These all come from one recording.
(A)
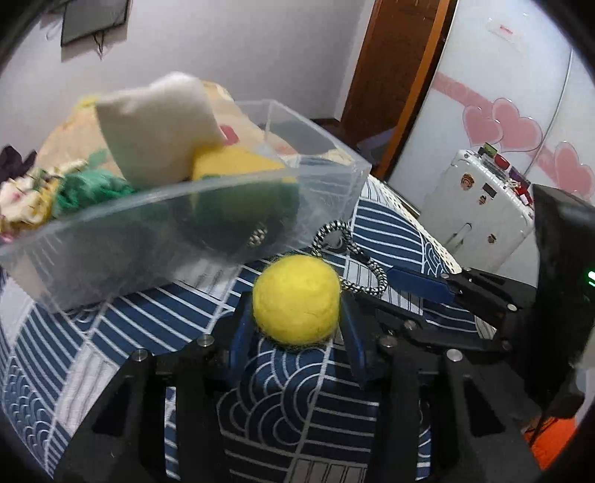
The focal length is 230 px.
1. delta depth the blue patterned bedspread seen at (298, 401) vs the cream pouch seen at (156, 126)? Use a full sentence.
The depth of the blue patterned bedspread seen at (298, 401) exceeds that of the cream pouch seen at (156, 126) by 2.1 cm.
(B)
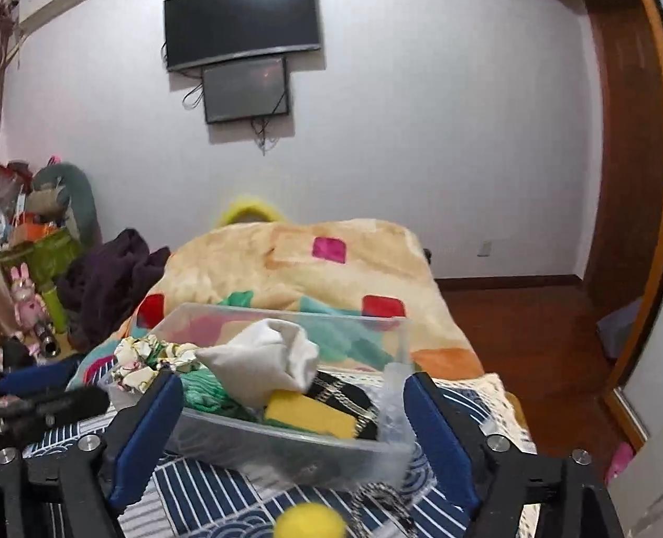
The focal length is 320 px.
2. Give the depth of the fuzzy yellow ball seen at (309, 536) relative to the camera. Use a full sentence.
Relative to the camera, the fuzzy yellow ball seen at (309, 536) sits at a depth of 14.4 cm.
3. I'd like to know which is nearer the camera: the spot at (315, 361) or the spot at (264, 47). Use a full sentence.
Comparing the spot at (315, 361) and the spot at (264, 47), the smaller distance from the camera belongs to the spot at (315, 361).
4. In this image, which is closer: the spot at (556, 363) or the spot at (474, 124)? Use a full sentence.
Comparing the spot at (556, 363) and the spot at (474, 124), the smaller distance from the camera belongs to the spot at (556, 363).
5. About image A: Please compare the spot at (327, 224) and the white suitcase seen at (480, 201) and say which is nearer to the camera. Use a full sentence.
Of the spot at (327, 224) and the white suitcase seen at (480, 201), the one in front from the camera's view is the spot at (327, 224).
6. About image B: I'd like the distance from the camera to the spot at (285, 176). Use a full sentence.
The distance from the camera to the spot at (285, 176) is 150.0 cm.
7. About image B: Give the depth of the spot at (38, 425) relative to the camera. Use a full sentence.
Along the camera's viewing axis, the spot at (38, 425) is 8.4 cm out.
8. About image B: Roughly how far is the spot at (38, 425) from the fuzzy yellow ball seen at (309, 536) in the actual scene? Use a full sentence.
Measured point to point, the spot at (38, 425) and the fuzzy yellow ball seen at (309, 536) are 16.1 cm apart.
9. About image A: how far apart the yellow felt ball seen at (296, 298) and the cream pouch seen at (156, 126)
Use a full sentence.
As the crow flies, the yellow felt ball seen at (296, 298) to the cream pouch seen at (156, 126) is 10.5 cm.
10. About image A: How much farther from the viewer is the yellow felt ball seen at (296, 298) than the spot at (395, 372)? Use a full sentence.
The difference in camera distance, the yellow felt ball seen at (296, 298) minus the spot at (395, 372), is 4.1 cm.
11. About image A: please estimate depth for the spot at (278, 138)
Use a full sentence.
The image puts the spot at (278, 138) at a depth of 22.5 cm.
